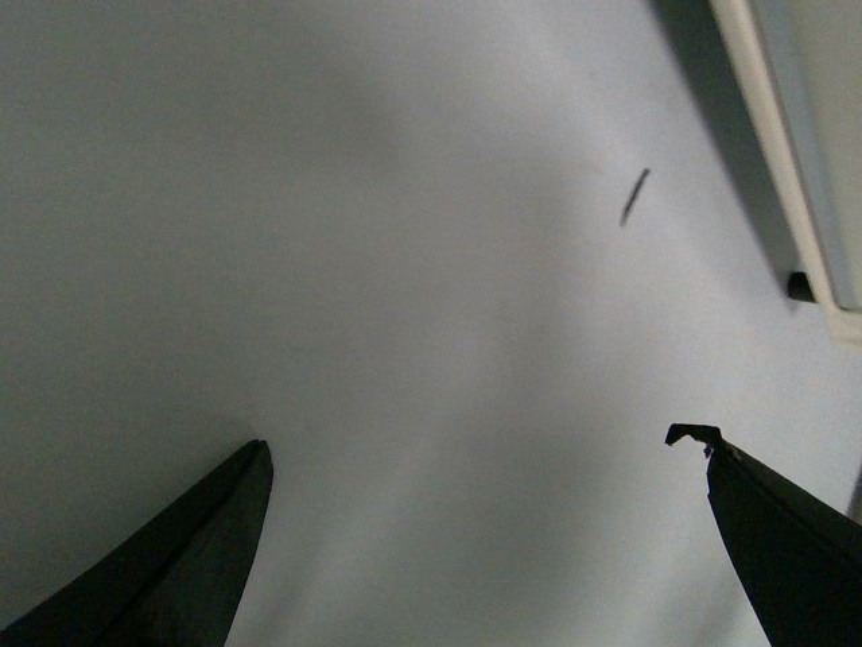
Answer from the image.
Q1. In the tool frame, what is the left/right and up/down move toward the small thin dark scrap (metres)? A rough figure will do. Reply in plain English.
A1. Move the gripper 0.06 metres right and 0.02 metres up.

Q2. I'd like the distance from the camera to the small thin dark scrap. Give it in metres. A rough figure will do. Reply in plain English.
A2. That's 0.18 metres.

